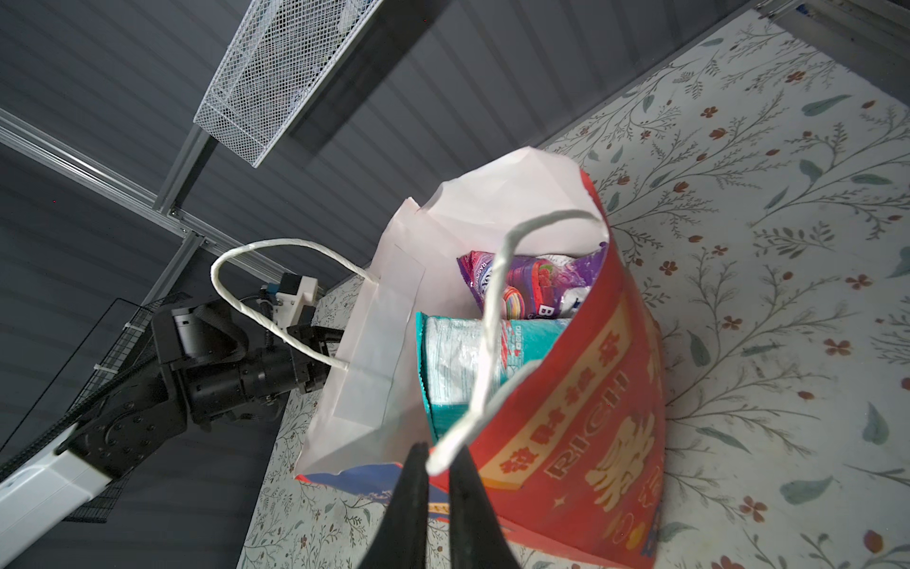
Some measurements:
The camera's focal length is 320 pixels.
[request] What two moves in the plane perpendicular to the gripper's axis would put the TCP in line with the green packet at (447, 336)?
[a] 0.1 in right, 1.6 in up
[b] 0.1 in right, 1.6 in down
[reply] b
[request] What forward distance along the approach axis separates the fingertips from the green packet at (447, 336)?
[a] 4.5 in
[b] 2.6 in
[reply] a
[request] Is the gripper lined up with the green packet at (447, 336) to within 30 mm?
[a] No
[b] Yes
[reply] a
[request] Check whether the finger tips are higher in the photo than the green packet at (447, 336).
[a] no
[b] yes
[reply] a
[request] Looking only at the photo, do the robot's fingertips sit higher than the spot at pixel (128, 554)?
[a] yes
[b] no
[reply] a
